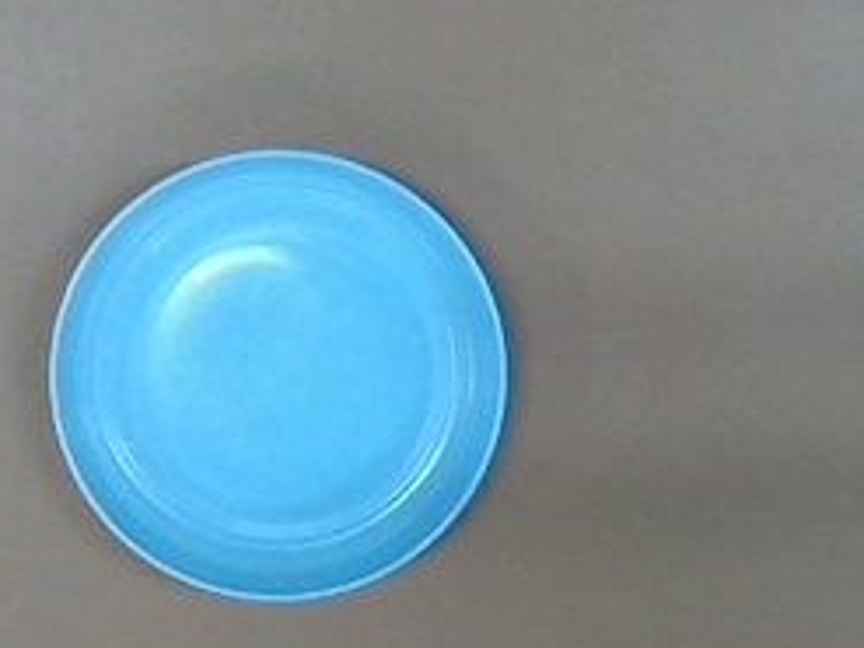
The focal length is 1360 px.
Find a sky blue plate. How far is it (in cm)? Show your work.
Position in the image: (281, 380)
Edge pixels: (50, 376), (508, 376)
Size in pixels = 508 − 50 = 458 px
True size ≈ 20.1 cm
Depth = focal length × true size / size in pixels = 1360 × 20.1 / 458 = 59.7 cm
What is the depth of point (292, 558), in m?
0.617
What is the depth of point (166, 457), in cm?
61.6
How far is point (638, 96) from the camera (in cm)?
60.5
